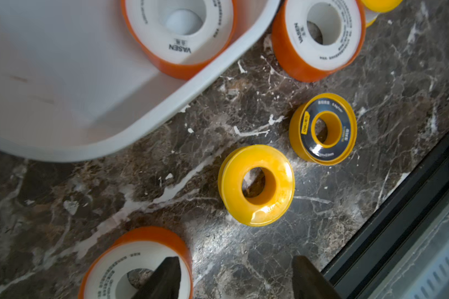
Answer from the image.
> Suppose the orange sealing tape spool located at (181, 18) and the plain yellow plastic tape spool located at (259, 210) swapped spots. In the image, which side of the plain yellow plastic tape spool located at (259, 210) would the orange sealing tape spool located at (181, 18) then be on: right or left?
right
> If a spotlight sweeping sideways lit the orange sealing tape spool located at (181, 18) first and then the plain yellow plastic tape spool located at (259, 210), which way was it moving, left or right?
right
